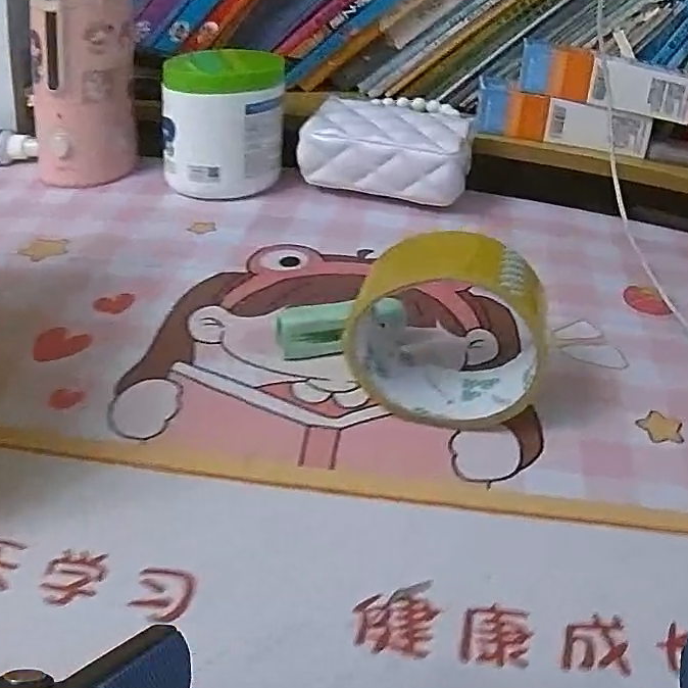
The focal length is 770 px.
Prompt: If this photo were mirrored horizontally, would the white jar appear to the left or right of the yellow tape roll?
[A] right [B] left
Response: A

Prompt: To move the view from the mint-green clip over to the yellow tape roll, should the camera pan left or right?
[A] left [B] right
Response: B

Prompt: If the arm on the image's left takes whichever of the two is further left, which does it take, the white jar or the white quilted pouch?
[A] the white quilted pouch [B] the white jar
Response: B

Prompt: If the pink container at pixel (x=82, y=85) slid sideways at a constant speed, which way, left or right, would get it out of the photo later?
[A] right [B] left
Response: A

